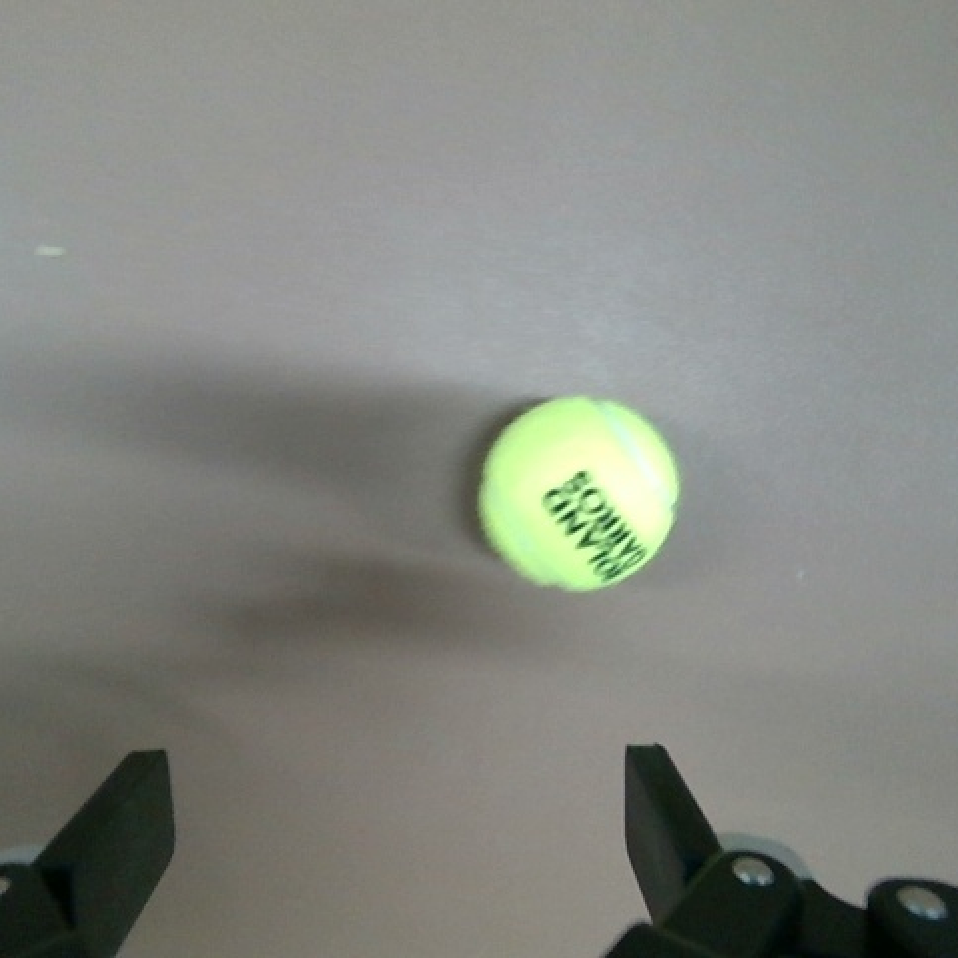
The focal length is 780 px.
What's the distance from my viewpoint to the yellow-green tennis ball, in inches? -> about 9.9 inches
Is the yellow-green tennis ball more than 2 inches wide, edge to edge? -> yes
